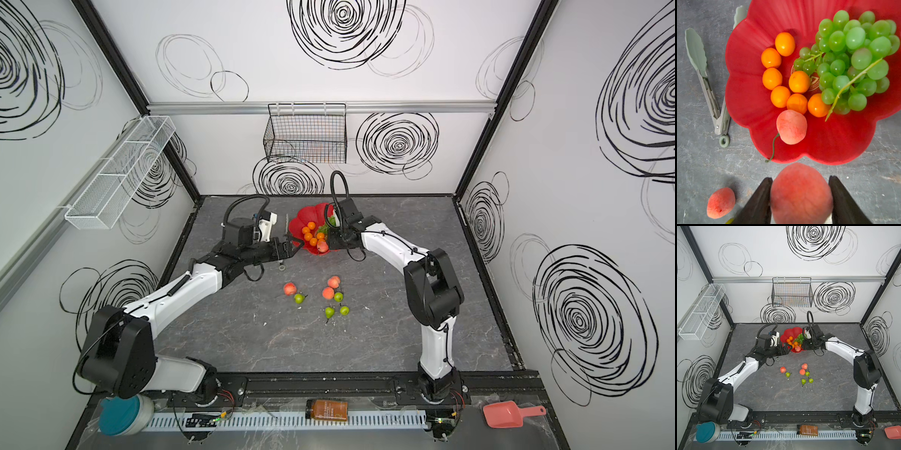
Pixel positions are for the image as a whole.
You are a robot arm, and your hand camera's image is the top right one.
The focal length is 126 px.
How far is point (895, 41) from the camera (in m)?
0.125
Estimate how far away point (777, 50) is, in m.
0.204
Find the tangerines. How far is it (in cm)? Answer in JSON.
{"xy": [772, 78], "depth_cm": 19.7}
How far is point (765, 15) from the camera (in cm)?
20.2
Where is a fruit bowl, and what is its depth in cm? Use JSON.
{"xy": [838, 147], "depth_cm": 14.9}
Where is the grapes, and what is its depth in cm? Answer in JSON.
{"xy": [853, 58], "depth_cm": 12.1}
